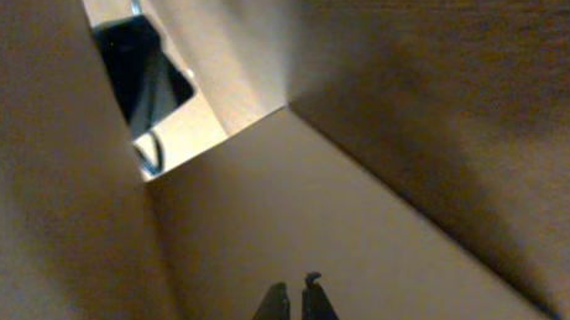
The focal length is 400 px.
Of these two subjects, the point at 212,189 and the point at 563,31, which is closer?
the point at 563,31

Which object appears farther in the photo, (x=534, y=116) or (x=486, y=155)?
(x=486, y=155)

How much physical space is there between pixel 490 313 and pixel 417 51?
8.3 centimetres

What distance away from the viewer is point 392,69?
12.2 cm

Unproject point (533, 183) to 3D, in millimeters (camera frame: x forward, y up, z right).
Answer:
(93, -6, 59)

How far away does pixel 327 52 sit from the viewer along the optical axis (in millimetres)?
160

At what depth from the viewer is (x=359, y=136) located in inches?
7.11

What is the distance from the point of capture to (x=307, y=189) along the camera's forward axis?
19.4cm

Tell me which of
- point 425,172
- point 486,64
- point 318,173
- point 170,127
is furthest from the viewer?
point 170,127

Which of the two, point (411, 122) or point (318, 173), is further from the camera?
point (318, 173)

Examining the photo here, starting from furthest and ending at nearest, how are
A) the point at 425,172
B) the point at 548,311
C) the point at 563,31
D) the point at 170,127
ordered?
the point at 170,127 > the point at 425,172 > the point at 548,311 > the point at 563,31

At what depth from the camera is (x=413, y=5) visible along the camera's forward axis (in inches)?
3.81

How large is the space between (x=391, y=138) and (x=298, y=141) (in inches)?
3.40

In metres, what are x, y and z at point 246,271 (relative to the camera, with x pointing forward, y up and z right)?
(0.166, -0.046, -0.015)

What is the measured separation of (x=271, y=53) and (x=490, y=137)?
0.162 meters

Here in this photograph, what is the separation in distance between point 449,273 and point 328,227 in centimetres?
5.2

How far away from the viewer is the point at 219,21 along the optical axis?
0.328m

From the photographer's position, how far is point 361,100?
156 mm

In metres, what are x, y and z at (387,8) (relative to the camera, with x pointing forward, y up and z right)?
(0.107, 0.041, 0.028)

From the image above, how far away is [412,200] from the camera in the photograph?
166mm

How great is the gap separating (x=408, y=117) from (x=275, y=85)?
154mm

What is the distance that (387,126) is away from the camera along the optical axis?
147 mm

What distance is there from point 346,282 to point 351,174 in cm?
6.0
